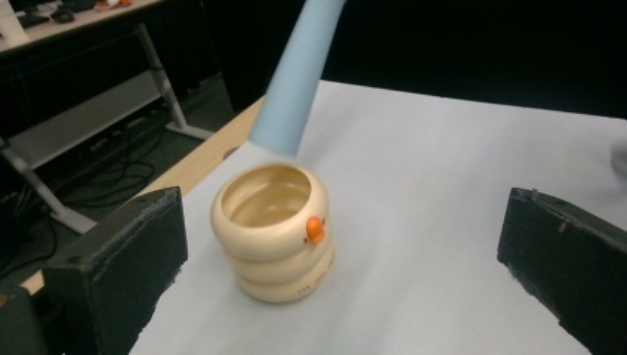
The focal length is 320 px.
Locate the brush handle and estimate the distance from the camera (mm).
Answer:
(299, 73), 183 mm

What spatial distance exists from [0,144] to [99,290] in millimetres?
1628

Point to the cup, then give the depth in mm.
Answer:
[274, 237], 244 mm

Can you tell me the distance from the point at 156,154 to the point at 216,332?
173.8 cm

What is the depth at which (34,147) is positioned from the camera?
1.37 metres

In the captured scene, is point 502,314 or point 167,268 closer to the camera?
point 167,268

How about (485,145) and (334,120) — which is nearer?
(485,145)

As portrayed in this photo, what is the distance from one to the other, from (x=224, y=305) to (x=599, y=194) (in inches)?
16.86

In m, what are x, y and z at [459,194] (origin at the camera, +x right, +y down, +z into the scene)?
(0.175, 0.020, 0.385)

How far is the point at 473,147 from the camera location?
451 mm

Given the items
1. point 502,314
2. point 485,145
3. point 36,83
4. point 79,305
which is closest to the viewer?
point 79,305

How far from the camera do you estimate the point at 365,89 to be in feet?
2.03

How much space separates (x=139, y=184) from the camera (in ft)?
5.31

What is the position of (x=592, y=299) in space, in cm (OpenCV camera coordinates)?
(5.7, 2.5, 6.5)

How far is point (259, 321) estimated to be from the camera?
293 millimetres

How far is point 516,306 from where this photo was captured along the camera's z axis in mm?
279

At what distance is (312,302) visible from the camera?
301 mm

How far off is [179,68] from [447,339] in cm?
215.0

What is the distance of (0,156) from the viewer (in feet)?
4.03
